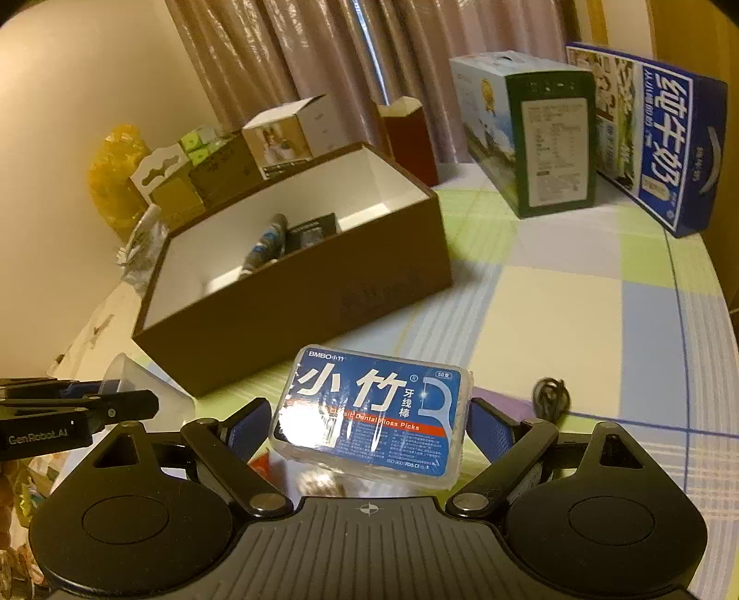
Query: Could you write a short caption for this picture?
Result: A gripper holds a blue-labelled pack of dental floss picks above a table with an open brown box and cartons.
Query: Distance from camera: which is greater, the point at column 264, row 64 or the floss box at pixel column 375, row 411?
Result: The point at column 264, row 64.
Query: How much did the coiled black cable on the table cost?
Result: I can't tell the cable's price from a photo.
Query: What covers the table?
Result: A checked tablecloth in pastel colours
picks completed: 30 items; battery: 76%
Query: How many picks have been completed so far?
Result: So far, 30 items have been picked.
Query: So how far is the floss box at pixel column 375, row 411 from the point at column 185, row 144?
Result: 162.5 centimetres.
